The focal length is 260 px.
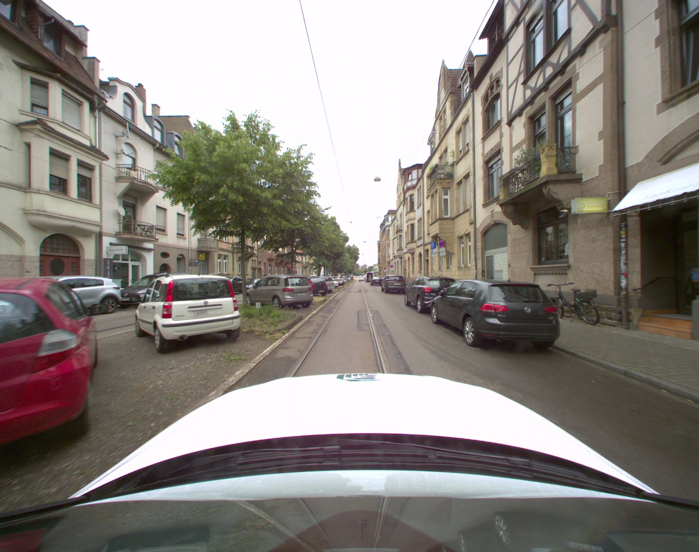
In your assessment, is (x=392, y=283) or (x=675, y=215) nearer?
(x=675, y=215)

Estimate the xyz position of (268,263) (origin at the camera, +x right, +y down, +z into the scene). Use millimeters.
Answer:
(-14488, -1848, 44089)

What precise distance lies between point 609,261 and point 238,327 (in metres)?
9.42

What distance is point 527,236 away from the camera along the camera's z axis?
33.1 feet

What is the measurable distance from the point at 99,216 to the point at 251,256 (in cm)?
2068

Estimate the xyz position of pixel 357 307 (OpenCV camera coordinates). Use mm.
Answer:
(142, 1520, 12350)

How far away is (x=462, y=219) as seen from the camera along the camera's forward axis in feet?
55.5

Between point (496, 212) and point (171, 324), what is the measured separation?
44.7ft

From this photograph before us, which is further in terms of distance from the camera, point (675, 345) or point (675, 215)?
point (675, 215)

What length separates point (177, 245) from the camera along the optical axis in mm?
22001

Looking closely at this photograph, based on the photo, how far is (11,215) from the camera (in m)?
11.3

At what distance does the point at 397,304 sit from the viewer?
44.1 feet

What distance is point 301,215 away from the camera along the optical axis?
32.4 feet

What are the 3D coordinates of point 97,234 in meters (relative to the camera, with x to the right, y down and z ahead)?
(-14.95, -2.28, 15.19)

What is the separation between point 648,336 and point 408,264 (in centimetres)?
3047

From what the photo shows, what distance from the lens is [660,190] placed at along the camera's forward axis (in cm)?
545

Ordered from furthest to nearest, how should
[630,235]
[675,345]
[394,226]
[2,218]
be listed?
[394,226]
[2,218]
[630,235]
[675,345]

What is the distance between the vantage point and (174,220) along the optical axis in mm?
21717

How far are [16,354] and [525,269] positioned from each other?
12.4 m

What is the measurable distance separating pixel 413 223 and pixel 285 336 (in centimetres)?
2760

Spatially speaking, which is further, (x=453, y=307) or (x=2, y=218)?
(x=2, y=218)

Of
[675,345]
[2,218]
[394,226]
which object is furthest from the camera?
[394,226]

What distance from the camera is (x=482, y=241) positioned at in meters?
14.4
